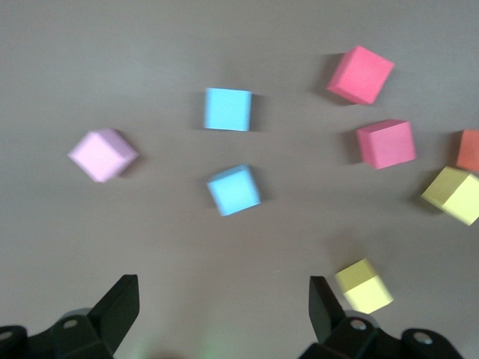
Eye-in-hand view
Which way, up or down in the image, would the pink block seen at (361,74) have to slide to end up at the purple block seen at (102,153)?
down
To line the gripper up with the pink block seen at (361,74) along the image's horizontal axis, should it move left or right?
right
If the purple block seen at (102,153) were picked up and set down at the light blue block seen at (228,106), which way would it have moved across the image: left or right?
right
